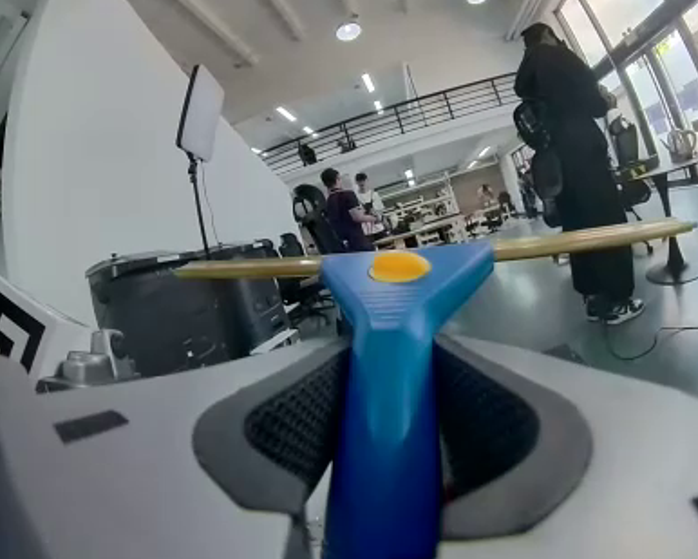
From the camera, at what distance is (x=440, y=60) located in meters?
5.055

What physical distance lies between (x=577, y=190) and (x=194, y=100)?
1.817 meters

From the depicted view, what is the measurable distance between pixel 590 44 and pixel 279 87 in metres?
7.263

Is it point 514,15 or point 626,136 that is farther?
point 514,15

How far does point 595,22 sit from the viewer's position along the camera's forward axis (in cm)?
218.1

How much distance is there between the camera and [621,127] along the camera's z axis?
56.86 inches

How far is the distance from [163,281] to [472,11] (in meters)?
7.829

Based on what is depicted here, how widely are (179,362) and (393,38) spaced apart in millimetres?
7315

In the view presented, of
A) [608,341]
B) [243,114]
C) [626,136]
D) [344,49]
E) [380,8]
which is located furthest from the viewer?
[243,114]

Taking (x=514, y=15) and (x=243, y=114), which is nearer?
(x=514, y=15)

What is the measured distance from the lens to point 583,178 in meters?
0.927

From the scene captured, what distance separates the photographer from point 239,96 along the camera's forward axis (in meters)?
6.001

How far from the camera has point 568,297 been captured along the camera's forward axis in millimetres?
1678

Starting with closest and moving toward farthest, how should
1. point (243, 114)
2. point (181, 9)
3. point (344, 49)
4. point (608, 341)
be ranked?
point (608, 341), point (181, 9), point (344, 49), point (243, 114)

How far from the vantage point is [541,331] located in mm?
1485

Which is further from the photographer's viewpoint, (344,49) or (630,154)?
(344,49)

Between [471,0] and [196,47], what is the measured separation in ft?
20.309

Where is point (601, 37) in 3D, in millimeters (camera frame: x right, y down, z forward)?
(4411, -4038, 2289)

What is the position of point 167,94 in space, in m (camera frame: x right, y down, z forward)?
(-1.970, -1.746, 2.192)

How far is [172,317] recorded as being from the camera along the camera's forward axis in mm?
1336

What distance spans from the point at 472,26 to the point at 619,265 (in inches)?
282.13

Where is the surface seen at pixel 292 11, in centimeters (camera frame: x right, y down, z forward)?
(-148.6, -551.9, 407.8)

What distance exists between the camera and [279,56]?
527.7 cm
